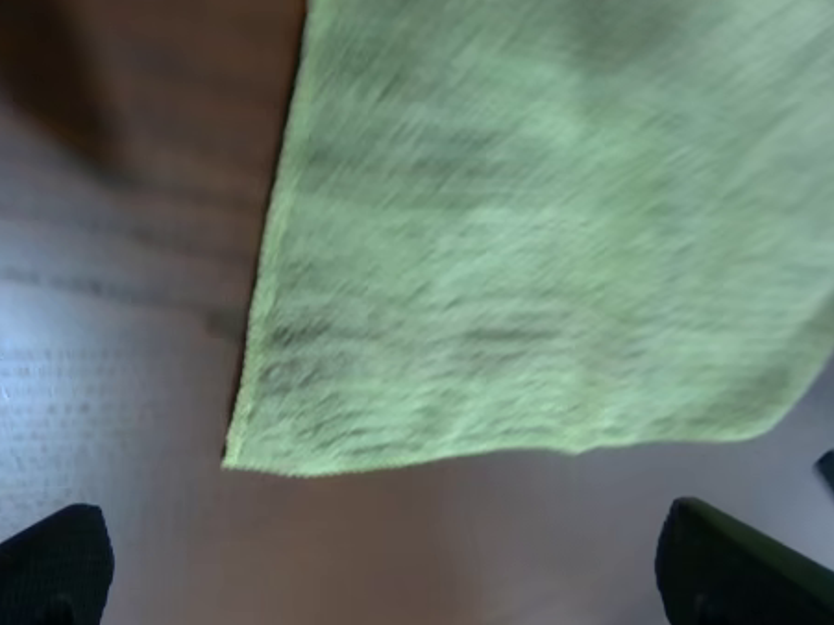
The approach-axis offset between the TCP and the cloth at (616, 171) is 10.9 cm.
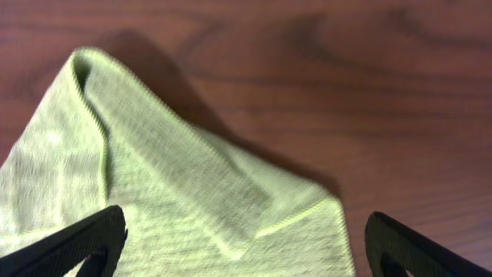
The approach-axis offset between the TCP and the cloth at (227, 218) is 7.3 cm.
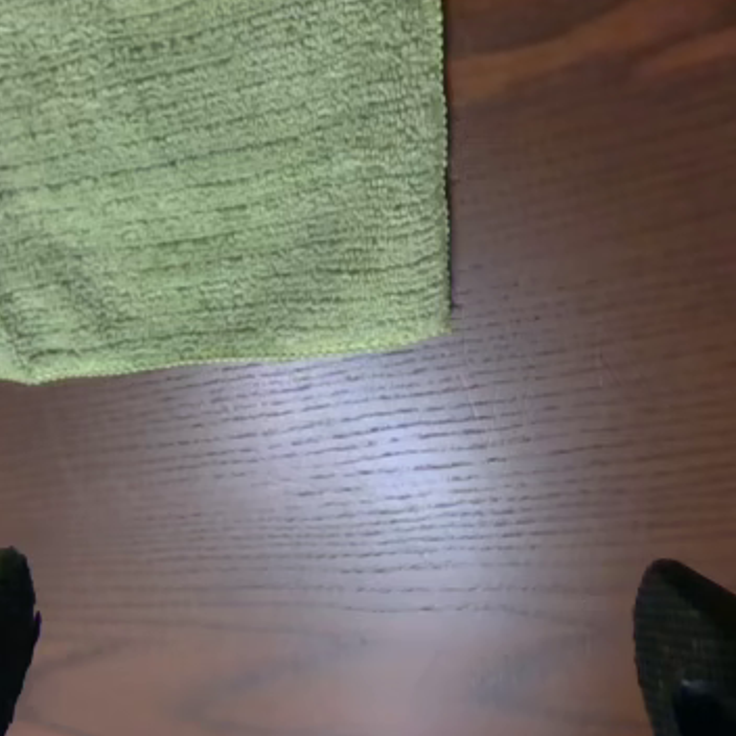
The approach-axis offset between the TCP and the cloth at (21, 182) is 13.4 cm.
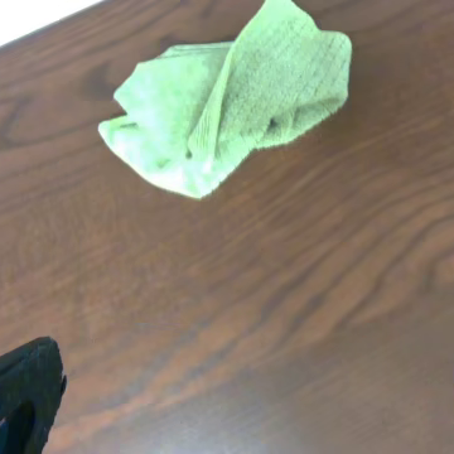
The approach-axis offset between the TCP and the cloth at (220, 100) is 21.4 cm.
